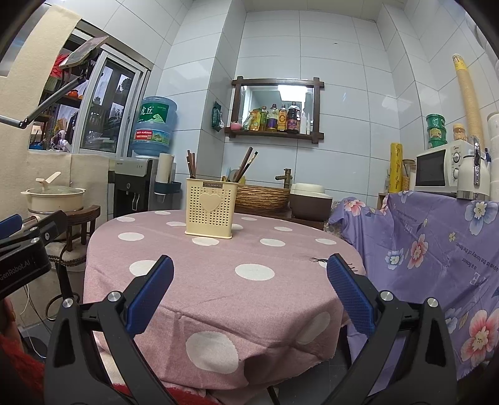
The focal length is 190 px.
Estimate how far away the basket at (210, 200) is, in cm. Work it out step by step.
Physical size: about 13.1 cm
Edge pixels: (186, 206), (233, 210)
Size in pixels = sqrt((233 - 186)^2 + (210 - 206)^2) = 47 px
Distance from the camera = focal length * physical size / size in pixels = 190 * 13.1 / 47 = 53.0 cm
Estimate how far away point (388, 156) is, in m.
1.21
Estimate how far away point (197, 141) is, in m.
1.17
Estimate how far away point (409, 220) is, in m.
0.74
